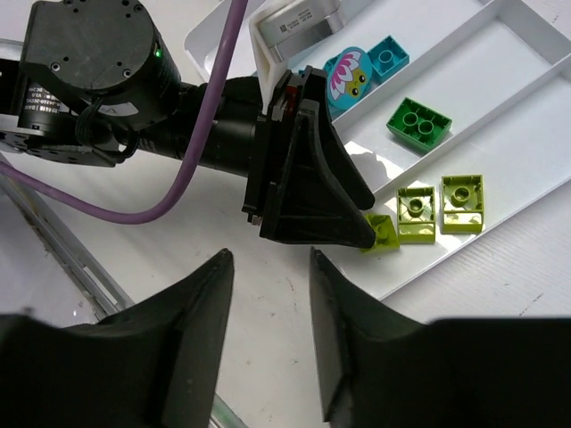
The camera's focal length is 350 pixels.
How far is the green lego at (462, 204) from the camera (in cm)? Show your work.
Physical span ≈ 4.9 cm
Opposite edges: (462, 176), (462, 233)
Span in pixels = 233 − 176 = 57 px
Depth = focal length × physical span / span in pixels = 350 × 4.9 / 57 = 30.1 cm
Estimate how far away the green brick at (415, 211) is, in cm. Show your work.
Physical span ≈ 4.8 cm
Opposite edges: (415, 188), (417, 243)
Span in pixels = √((417 − 415)² + (243 − 188)²) = 55 px
Depth = focal length × physical span / span in pixels = 350 × 4.8 / 55 = 30.5 cm
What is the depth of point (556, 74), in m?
0.30
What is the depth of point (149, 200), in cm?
44.2
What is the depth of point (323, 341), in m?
0.10
